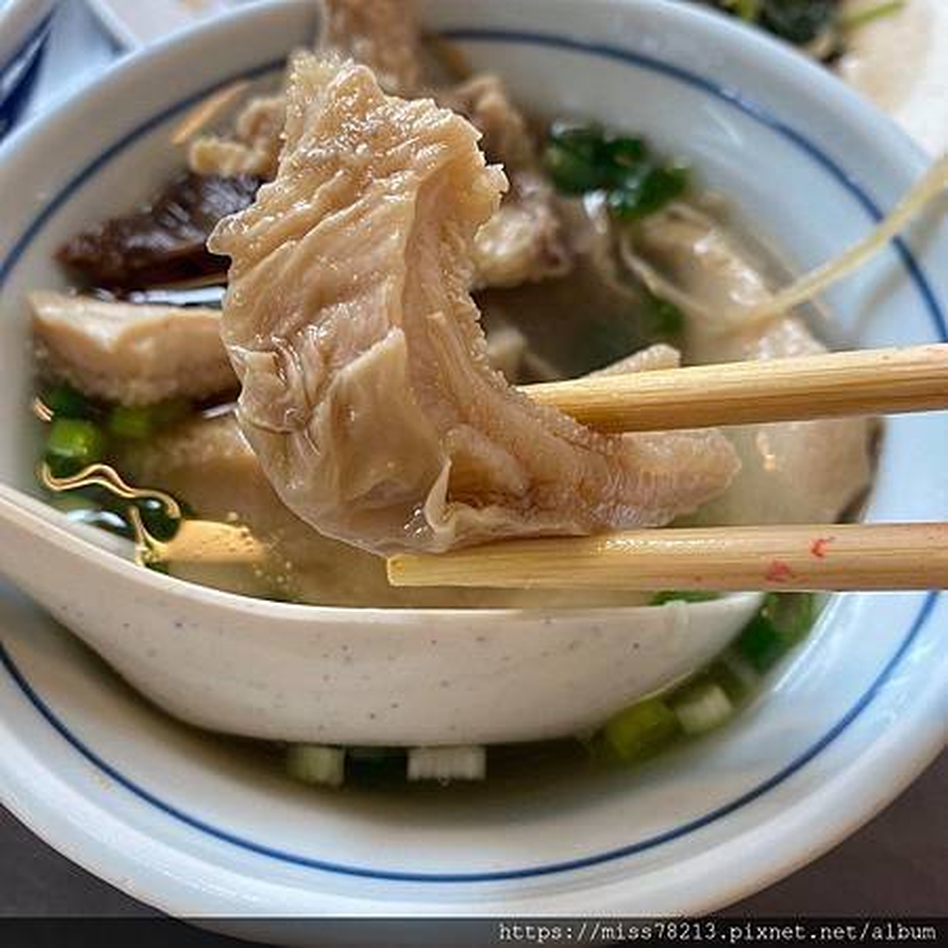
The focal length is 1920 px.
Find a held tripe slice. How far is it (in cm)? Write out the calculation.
Location: (409, 346)
Endpoints: (287, 93), (540, 531)
Span in pixels = √((540 - 287)² + (531 - 93)²) = 506 px
Physical span ≈ 5.4 cm
Depth = focal length × physical span / span in pixels = 1920 × 5.4 / 506 = 20.5 cm
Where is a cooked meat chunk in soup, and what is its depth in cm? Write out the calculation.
Location: (295, 542)
Endpoints: (119, 449), (645, 601)
Span in pixels = √((645 - 119)² + (601 - 449)²) = 548 px
Physical span ≈ 7.4 cm
Depth = focal length × physical span / span in pixels = 1920 × 7.4 / 548 = 25.9 cm
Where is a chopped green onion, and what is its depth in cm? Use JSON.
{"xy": [641, 729], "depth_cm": 24.3}
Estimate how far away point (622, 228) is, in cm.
29.9
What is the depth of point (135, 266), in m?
0.274
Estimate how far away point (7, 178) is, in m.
0.259
